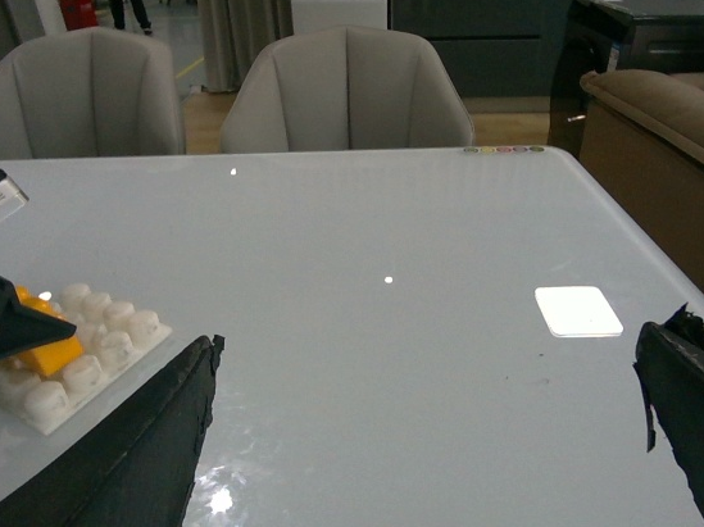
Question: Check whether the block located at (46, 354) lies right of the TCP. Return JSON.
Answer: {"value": false}

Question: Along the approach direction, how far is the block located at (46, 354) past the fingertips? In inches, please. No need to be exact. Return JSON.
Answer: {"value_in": 8}

